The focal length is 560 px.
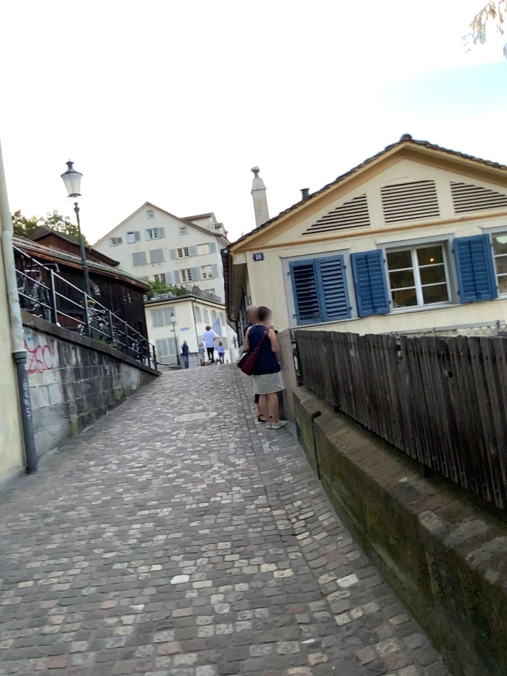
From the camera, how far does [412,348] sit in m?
2.44

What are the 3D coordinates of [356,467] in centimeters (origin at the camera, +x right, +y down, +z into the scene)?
(58, 76, 310)

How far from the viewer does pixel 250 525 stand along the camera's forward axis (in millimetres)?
3910

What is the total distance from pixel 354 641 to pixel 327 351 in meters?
2.12

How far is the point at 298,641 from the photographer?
97.9 inches

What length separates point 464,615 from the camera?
1875 millimetres

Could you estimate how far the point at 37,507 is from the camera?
4.82 metres

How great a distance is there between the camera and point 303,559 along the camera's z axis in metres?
3.26

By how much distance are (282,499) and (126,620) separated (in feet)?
5.94

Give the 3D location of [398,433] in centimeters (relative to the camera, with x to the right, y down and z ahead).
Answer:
(75, 52, 286)

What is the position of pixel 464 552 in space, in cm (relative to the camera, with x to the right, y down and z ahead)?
(72, 75, 189)

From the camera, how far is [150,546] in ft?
12.2

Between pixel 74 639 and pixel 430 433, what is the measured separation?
1.94 meters

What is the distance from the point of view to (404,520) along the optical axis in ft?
8.03

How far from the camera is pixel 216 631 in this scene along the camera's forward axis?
2.63m

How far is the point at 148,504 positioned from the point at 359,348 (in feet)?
7.78
